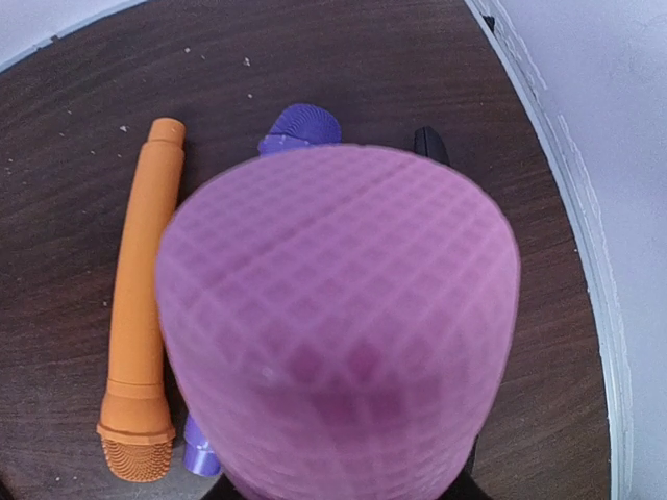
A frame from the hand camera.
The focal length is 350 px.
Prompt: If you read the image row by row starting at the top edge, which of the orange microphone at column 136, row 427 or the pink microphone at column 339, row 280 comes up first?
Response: the pink microphone

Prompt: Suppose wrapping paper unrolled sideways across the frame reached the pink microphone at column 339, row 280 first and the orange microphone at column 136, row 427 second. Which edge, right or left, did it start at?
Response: right

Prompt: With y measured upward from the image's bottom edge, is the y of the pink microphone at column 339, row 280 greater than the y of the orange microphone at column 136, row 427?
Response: yes

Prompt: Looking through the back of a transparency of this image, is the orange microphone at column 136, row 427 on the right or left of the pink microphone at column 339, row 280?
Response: right

